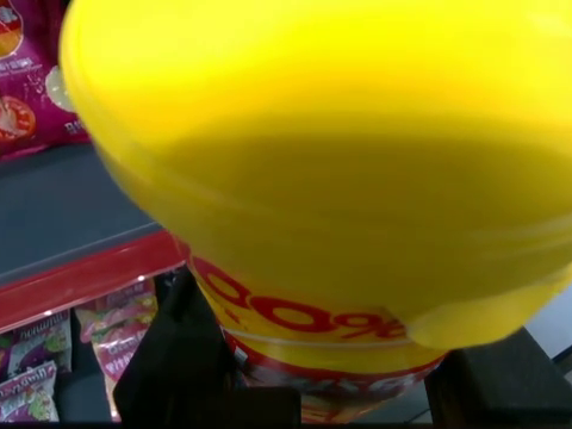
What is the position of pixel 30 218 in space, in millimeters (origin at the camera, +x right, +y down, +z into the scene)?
(-233, 4, 354)

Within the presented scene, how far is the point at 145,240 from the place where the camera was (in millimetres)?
327

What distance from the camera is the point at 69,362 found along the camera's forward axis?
0.664m

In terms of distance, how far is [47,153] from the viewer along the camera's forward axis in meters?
0.419

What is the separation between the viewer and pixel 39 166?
1.327 feet

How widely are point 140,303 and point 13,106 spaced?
434 millimetres

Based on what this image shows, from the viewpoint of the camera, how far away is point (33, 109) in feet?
1.258

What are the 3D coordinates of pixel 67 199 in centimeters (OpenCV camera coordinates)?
(-20.7, -1.4, 36.8)

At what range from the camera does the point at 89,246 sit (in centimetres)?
32.6

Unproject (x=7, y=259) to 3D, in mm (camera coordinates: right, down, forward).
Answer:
(-232, 37, 323)

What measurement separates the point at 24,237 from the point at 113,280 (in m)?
0.091

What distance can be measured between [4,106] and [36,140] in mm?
41

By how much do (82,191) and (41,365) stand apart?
0.429 meters

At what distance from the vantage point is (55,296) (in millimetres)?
316

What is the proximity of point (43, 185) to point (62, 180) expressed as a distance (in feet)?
0.059

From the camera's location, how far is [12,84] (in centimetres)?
37.0

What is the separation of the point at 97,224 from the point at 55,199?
0.064 m

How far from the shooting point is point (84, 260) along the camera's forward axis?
0.316m
